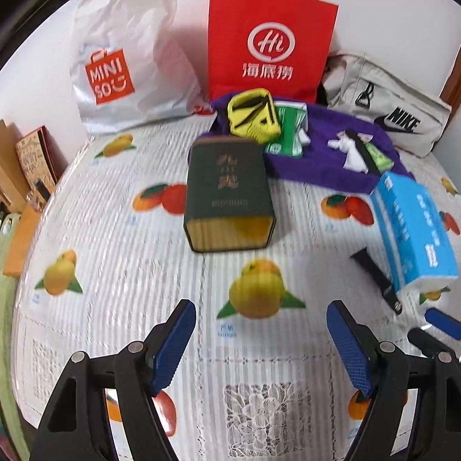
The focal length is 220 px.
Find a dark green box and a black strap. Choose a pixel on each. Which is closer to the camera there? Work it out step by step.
Dark green box: pixel (226, 191), depth ≈ 18.7 cm
Black strap: pixel (376, 276), depth ≈ 23.1 cm
Compare the depths: 18.7 < 23.1
Closer: dark green box
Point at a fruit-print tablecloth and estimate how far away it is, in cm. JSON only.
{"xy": [123, 266], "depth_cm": 20.4}
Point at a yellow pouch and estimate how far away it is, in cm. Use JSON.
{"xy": [252, 111], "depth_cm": 28.1}
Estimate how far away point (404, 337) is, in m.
0.20
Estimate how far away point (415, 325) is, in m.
0.21
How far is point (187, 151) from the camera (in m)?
0.30
